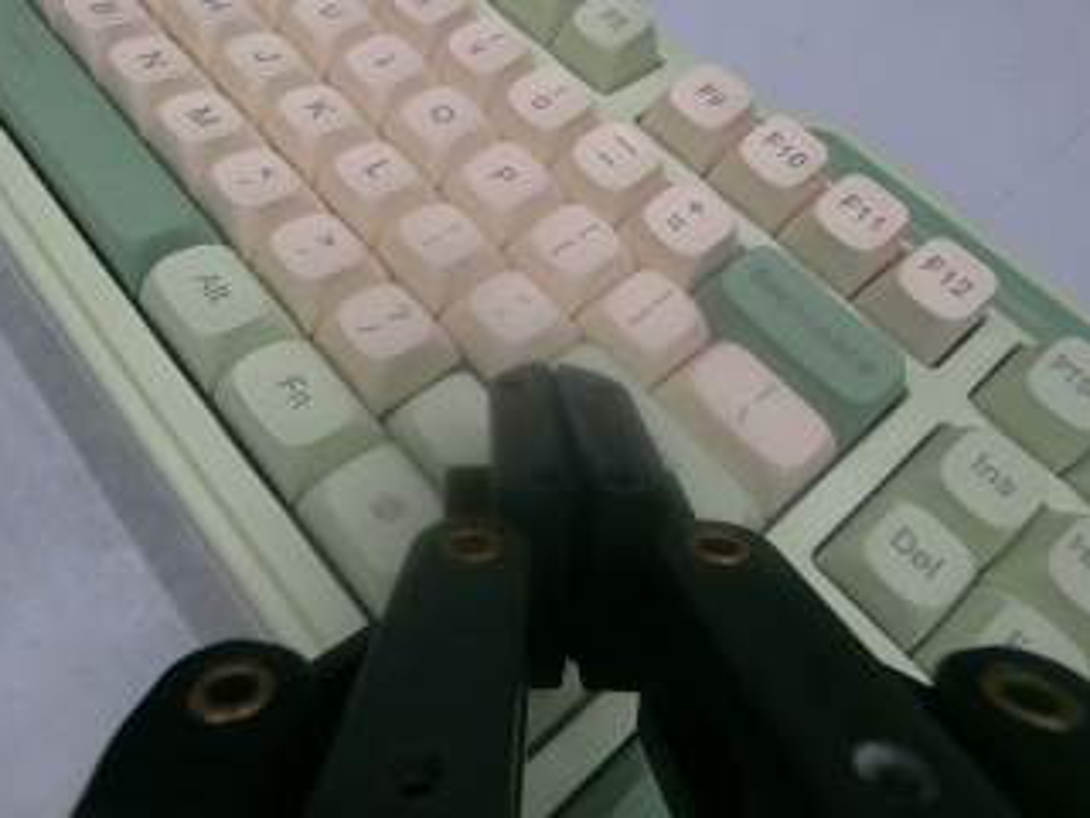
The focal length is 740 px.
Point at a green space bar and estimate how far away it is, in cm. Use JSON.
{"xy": [127, 202], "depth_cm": 12.4}
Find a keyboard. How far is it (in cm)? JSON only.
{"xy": [332, 202], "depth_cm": 13.4}
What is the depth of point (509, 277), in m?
0.125
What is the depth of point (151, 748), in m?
0.054
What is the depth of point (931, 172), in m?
0.210
